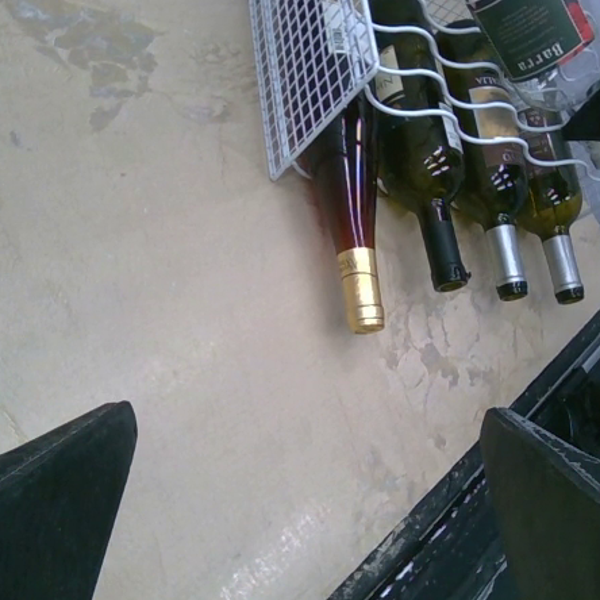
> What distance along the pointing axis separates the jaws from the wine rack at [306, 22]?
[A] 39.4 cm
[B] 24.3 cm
A
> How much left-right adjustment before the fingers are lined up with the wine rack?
left 1.6 cm
